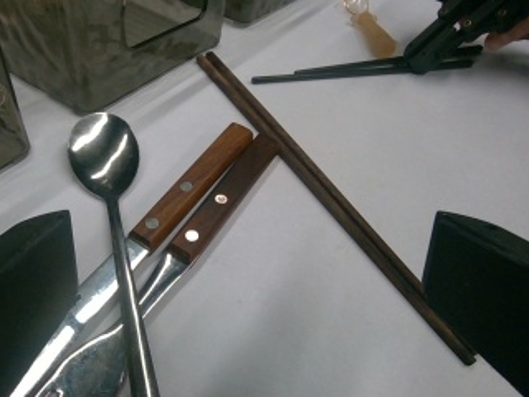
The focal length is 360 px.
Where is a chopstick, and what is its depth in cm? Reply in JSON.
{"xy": [309, 174], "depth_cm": 20.5}
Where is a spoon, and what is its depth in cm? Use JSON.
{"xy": [103, 144], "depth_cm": 18.7}
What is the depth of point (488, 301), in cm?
6.9
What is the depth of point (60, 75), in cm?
20.4
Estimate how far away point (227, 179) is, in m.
0.186
